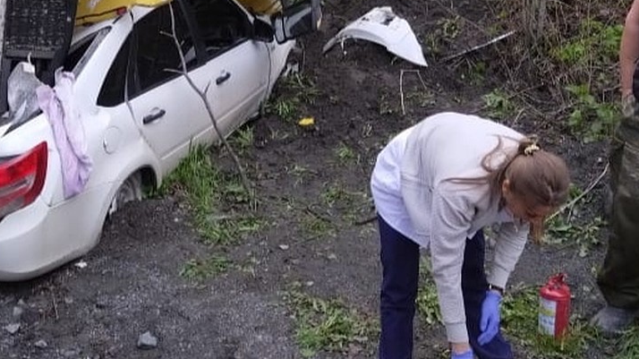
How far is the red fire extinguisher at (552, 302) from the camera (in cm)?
376.6
